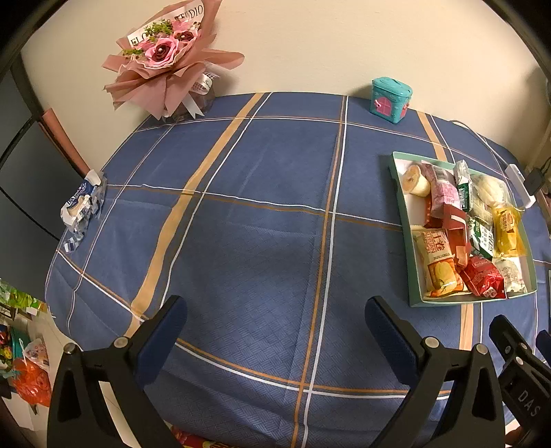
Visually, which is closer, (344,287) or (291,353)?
(291,353)

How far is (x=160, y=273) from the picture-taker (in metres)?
0.26

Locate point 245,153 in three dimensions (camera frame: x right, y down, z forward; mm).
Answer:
(-53, -149, 355)

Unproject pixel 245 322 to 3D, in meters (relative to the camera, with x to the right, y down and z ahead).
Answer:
(-0.033, 0.094, 0.218)

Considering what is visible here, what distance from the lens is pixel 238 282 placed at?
0.794 ft

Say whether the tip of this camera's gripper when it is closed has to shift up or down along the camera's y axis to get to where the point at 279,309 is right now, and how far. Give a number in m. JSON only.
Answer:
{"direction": "down", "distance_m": 0.045}

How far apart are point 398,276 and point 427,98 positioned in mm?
492

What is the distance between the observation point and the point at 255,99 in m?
0.47

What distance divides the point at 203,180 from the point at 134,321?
0.818ft

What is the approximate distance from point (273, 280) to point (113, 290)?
0.26 meters

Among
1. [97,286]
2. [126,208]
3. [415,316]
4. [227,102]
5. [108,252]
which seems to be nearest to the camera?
[415,316]

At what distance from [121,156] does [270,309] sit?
0.59 meters

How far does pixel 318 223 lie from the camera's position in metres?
0.27

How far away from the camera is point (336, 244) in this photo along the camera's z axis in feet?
0.82

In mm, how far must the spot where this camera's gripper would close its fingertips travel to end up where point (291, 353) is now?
109

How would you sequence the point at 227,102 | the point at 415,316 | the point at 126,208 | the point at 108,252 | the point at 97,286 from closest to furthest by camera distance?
1. the point at 415,316
2. the point at 97,286
3. the point at 108,252
4. the point at 126,208
5. the point at 227,102

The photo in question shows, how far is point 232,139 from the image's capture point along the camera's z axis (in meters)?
0.38

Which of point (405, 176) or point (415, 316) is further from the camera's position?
point (405, 176)

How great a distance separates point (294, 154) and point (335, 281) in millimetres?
220

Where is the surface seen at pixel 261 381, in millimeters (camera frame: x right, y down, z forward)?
(-13, 150, 183)

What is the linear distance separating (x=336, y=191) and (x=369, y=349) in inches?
8.31

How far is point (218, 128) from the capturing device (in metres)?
0.41

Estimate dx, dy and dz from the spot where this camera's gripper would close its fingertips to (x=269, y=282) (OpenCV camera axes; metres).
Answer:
(-0.006, 0.017, 0.107)

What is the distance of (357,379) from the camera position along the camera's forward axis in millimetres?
169

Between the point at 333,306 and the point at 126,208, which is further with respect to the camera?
the point at 126,208

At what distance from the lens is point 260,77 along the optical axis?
1.478 feet

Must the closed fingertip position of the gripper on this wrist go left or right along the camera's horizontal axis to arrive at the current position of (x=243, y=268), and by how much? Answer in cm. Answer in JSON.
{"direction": "left", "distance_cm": 3.7}
